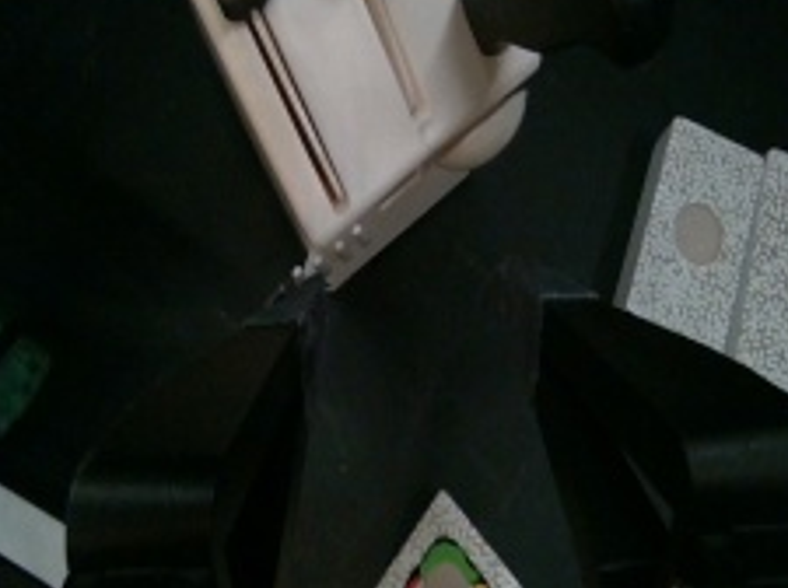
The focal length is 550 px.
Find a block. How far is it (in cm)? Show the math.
Pixel: (688, 243)
Endpoints: (639, 219), (744, 245)
Size in pixels = sqrt((744 - 639)^2 + (245 - 219)^2) = 108 px
Actual size ≈ 3.9 cm
Depth = focal length * actual size / size in pixels = 550 * 3.9 / 108 = 19.9 cm
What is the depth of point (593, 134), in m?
0.245
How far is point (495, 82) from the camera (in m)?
0.143
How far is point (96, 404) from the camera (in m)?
0.232
